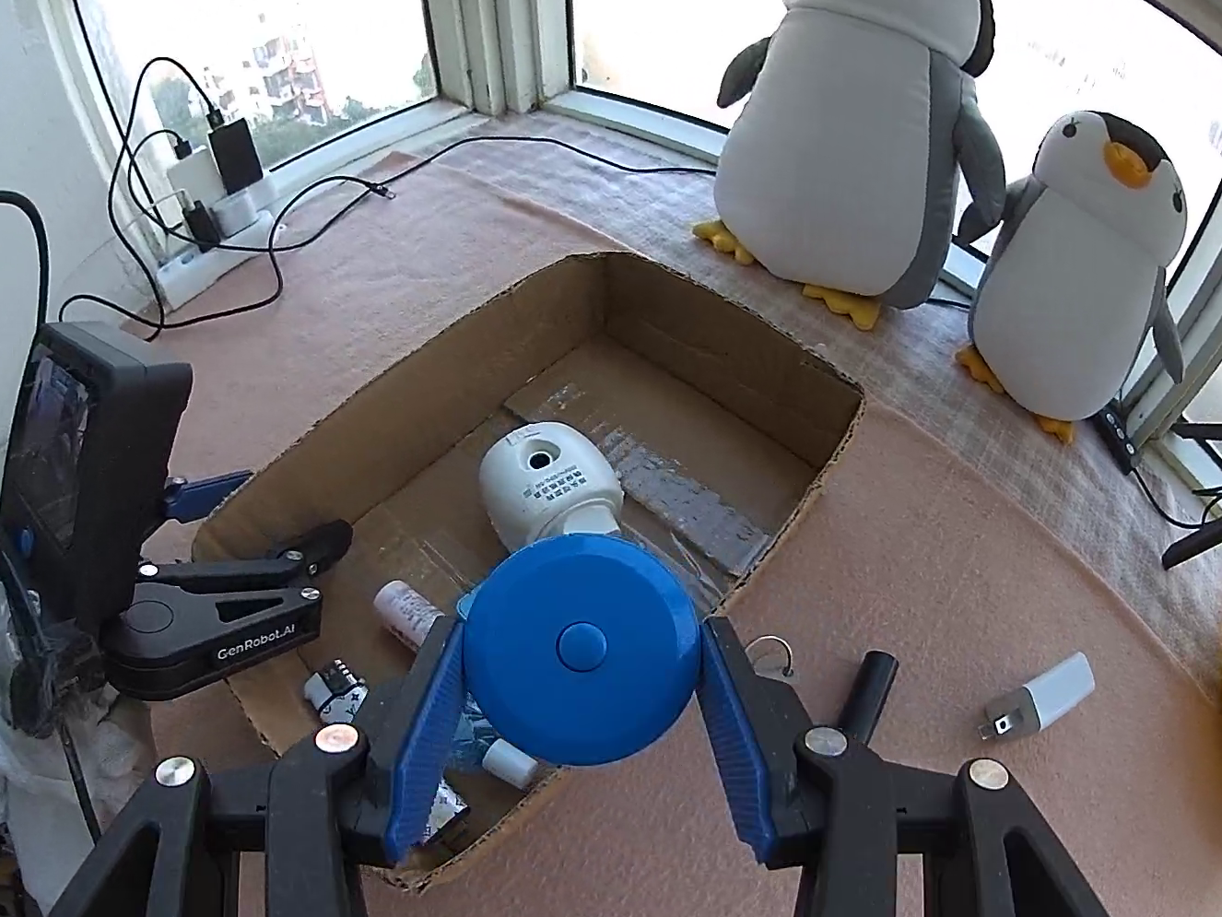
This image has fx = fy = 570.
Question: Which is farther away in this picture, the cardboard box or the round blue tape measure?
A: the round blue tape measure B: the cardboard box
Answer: B

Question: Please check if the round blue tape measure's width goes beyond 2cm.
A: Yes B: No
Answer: A

